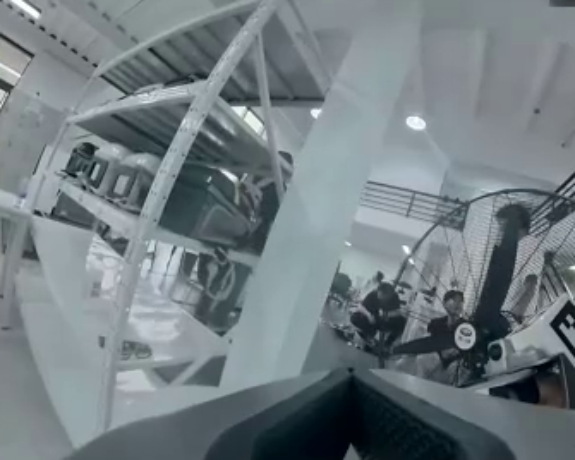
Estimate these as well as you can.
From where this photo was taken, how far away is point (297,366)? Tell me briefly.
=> Around 1.009 meters.
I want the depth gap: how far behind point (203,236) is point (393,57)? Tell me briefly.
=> The gap is 0.180 meters.
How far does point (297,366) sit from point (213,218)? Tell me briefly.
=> ~0.677 meters
